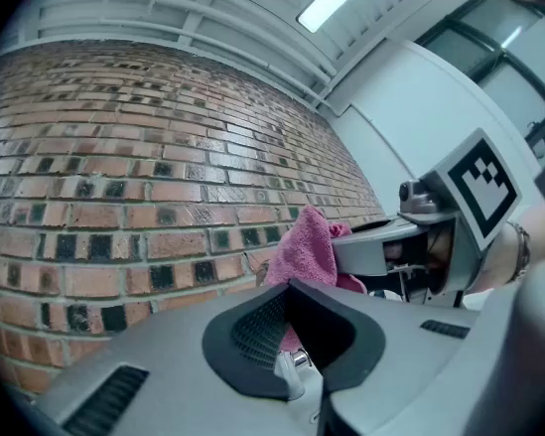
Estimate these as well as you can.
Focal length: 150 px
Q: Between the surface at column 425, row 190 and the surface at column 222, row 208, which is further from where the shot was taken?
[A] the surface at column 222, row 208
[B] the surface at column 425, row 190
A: [A]
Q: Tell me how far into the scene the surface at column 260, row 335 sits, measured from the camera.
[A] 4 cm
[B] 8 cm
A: [B]
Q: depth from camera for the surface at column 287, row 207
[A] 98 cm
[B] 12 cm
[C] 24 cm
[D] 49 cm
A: [D]
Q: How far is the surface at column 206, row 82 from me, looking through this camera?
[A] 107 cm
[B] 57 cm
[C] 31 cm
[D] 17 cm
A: [B]
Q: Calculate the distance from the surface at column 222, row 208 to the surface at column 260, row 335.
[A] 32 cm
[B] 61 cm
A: [A]
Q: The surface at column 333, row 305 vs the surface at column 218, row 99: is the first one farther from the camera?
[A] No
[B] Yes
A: [A]
